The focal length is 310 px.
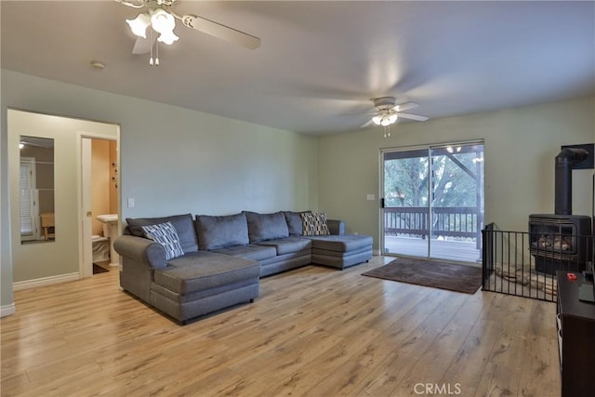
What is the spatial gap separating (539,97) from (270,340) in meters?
4.54

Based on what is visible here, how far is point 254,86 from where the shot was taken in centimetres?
361

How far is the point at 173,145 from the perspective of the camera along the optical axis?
14.5 ft

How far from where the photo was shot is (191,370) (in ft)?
6.96

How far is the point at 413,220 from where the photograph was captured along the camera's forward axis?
5812 mm

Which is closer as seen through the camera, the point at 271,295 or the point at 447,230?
the point at 271,295

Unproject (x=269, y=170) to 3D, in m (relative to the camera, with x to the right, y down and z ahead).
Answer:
(-0.54, -0.53, 5.89)

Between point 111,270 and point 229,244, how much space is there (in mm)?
2117

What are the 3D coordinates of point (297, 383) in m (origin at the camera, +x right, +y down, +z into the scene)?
(0.00, 1.19, 1.98)

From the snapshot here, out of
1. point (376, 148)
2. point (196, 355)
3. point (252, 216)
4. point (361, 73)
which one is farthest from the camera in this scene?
point (376, 148)

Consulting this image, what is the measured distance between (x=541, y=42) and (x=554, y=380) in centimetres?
258

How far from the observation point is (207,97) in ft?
13.2

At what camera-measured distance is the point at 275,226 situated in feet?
17.3

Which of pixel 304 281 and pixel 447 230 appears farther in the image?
pixel 447 230

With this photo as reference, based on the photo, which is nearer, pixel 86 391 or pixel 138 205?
pixel 86 391

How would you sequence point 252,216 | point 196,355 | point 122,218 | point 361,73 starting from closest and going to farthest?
point 196,355
point 361,73
point 122,218
point 252,216

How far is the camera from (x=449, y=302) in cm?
339

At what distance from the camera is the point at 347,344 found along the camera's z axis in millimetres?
2475

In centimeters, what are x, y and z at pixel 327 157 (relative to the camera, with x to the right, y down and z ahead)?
(67, -91, 686)

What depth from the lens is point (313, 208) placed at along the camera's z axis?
6.97 metres

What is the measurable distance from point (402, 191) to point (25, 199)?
5.89 m

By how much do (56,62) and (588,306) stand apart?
468 centimetres

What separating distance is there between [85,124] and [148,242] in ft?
8.28
